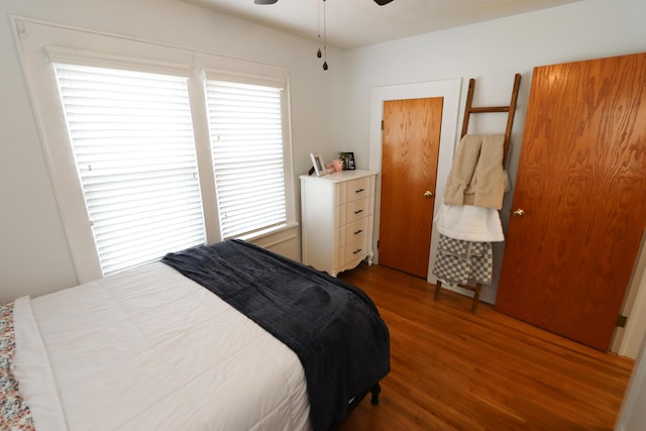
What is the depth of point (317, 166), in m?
2.901
